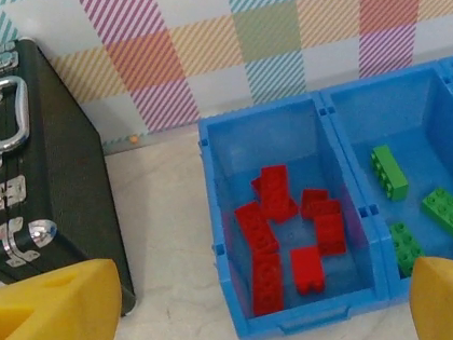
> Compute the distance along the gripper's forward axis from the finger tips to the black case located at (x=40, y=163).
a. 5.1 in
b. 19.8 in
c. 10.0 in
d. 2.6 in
c.
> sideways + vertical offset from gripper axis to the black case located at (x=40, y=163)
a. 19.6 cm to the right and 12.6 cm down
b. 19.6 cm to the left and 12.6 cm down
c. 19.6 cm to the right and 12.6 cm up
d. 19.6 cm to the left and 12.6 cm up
b.
